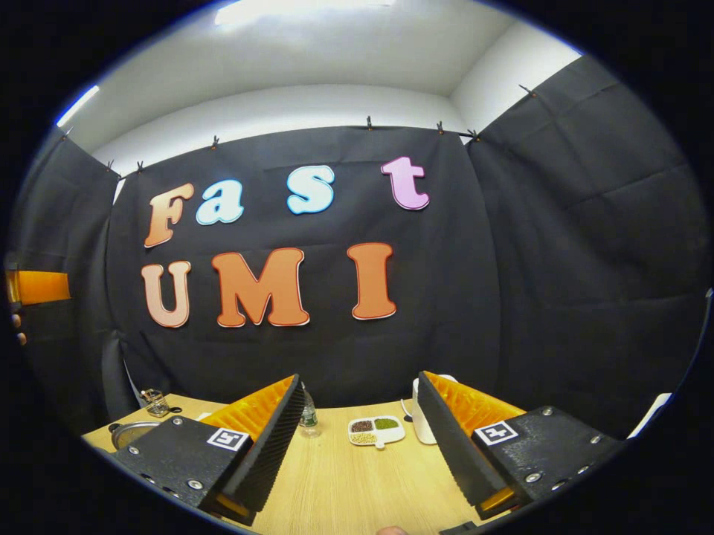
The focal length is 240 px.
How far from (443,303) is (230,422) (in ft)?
2.820

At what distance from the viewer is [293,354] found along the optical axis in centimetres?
77.4

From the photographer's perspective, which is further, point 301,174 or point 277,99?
point 277,99

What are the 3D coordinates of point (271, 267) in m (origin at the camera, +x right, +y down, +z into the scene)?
(-0.298, -0.003, 0.800)

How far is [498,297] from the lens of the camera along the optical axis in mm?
864

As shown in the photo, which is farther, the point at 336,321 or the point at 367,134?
the point at 367,134

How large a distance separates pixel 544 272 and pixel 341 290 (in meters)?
0.764

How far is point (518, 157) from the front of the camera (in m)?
0.792

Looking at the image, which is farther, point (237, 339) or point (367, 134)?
point (367, 134)

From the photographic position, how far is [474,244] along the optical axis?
89.8cm

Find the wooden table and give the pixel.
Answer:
[355,483]

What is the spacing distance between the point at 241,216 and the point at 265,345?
55.4 cm

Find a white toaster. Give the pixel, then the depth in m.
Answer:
[421, 426], 0.439 m

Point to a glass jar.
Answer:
[155,401]

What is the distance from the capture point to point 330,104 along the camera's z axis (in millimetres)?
1418

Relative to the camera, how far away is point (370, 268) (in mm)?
839

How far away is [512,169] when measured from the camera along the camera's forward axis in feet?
2.734

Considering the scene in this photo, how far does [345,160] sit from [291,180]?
24.8 centimetres

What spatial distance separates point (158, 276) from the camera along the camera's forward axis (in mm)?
719

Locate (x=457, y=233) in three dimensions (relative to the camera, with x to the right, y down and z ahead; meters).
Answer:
(0.410, -0.158, 0.903)
